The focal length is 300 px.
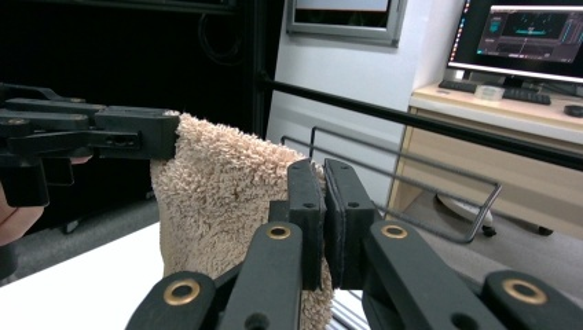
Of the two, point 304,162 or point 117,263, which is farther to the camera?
point 117,263

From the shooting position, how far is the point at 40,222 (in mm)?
1330

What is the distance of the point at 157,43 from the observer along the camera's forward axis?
1.281 meters

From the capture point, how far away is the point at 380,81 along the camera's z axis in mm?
1386

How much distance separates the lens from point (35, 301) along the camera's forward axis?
0.407 metres

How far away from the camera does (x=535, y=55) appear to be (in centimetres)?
130.8

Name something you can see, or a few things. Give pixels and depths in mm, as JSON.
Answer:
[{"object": "towel", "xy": [219, 200], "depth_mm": 164}]

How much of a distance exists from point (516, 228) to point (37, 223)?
2.418 metres

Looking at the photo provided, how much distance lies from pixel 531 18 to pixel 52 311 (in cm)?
183.0

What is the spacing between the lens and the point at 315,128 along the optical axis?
1677 mm

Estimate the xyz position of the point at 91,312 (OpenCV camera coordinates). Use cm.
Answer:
(-26.8, 19.8, 39.8)

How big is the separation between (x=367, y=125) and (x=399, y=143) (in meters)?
0.181

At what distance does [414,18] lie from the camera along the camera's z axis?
121.5cm

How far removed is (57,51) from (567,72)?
200.8 centimetres

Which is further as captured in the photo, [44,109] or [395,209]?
[395,209]

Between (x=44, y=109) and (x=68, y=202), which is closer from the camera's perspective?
(x=44, y=109)

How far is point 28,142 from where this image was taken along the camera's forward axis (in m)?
0.132

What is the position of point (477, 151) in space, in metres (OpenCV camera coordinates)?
(0.784, -0.058, 1.240)
